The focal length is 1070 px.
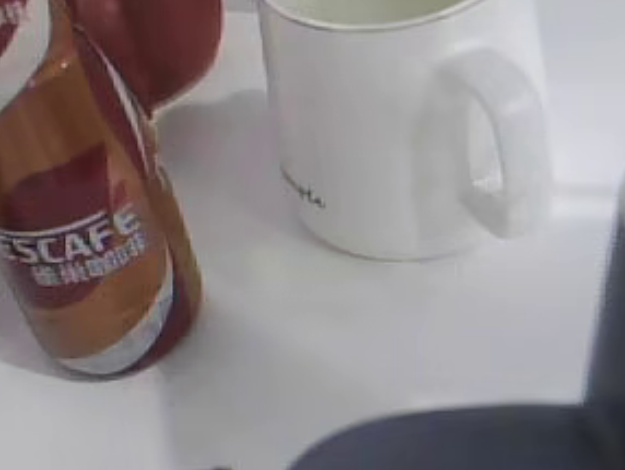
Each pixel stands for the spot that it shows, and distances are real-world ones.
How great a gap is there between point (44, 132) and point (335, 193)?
4.00 inches

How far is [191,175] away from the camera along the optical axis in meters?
0.407

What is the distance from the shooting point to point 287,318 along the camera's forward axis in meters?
0.341

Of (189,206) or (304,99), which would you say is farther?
(189,206)

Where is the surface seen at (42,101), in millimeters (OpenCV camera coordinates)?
(-70, -35, 276)

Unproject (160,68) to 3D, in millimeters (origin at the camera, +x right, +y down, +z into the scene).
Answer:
(-62, -68, 436)

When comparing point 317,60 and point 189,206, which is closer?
point 317,60

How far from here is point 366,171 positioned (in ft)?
1.088

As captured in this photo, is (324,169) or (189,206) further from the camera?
(189,206)

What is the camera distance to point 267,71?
342mm

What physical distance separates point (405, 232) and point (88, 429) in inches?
4.59

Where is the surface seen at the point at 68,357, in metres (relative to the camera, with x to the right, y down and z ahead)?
(-0.075, 0.038, 0.325)

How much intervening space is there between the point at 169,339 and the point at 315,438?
59mm

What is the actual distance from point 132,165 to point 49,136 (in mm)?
27

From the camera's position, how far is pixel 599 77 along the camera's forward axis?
40.8 centimetres

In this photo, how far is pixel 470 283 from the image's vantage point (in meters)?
0.339

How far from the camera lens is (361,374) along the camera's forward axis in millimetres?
318

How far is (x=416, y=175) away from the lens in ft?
1.085

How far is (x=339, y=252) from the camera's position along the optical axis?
0.360m

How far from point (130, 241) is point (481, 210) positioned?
0.108 metres

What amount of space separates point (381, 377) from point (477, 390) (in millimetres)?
28
